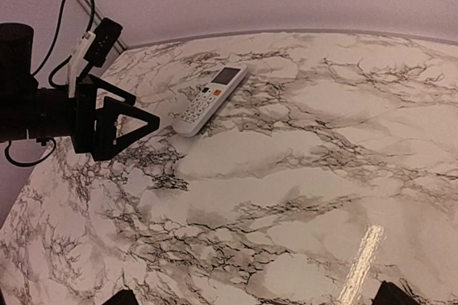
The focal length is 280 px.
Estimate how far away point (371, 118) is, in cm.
29.3
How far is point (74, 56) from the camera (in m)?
0.241
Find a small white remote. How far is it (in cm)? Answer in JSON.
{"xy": [189, 123], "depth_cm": 37.3}
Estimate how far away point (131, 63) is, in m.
0.649
